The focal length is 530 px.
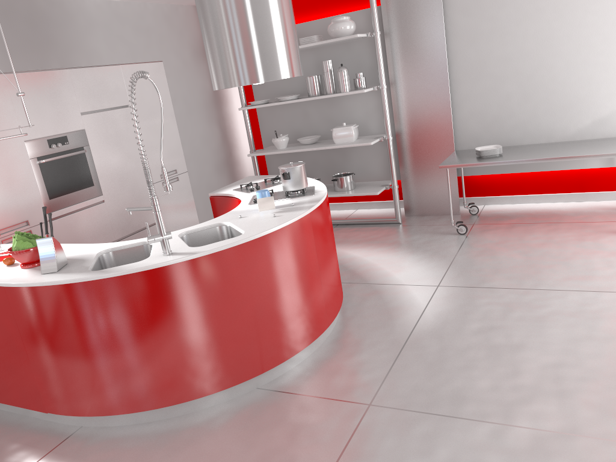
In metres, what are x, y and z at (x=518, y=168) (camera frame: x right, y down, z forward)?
(2.08, -0.62, 5.28)

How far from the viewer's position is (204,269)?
2731 millimetres

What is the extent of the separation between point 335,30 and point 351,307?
9.33 feet

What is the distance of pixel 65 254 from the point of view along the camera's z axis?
2.90 metres

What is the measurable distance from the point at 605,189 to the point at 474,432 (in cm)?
384

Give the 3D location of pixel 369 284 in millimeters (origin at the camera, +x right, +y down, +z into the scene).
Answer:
(489, 422, 4232)

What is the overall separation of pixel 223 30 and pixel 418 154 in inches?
111

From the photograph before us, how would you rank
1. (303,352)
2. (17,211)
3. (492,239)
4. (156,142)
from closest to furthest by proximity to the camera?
(303,352), (17,211), (492,239), (156,142)

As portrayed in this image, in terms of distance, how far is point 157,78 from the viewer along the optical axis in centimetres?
546

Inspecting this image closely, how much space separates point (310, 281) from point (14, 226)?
245cm

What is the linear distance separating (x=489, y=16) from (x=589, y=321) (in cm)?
311

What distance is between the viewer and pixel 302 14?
6.06m

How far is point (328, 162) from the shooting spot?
20.3 ft

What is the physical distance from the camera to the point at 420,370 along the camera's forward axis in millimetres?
2947

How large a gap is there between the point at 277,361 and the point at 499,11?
3.86 m

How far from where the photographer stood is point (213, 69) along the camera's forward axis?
11.7 ft

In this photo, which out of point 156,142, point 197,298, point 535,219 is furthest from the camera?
point 156,142

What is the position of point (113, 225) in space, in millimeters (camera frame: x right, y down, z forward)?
(-1798, -47, 4928)

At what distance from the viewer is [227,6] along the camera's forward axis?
3.34m

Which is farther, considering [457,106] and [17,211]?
[457,106]

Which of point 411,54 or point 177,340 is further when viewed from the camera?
point 411,54

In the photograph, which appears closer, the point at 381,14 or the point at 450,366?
the point at 450,366

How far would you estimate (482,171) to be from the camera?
5.45 m
